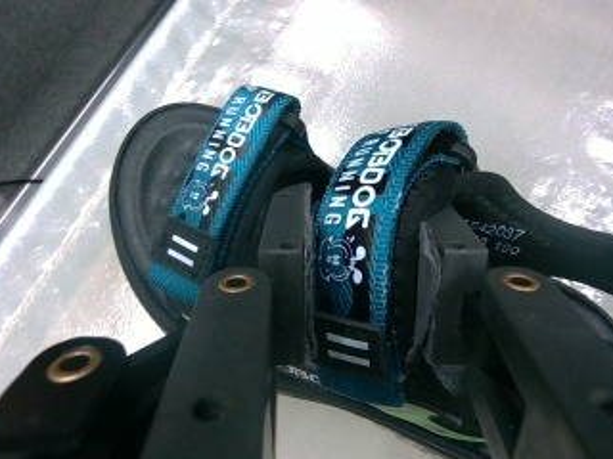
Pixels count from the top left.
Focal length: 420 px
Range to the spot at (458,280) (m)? From where the picture was taken, the spot at (458,280) is about 0.082 m away.
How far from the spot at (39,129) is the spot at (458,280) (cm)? Measured point to point, the spot at (458,280) and the spot at (39,129) are 151.9 cm apart.
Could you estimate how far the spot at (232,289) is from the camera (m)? The spot at (232,289) appears at a camera distance of 0.077 m.
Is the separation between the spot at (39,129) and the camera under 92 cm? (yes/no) No.
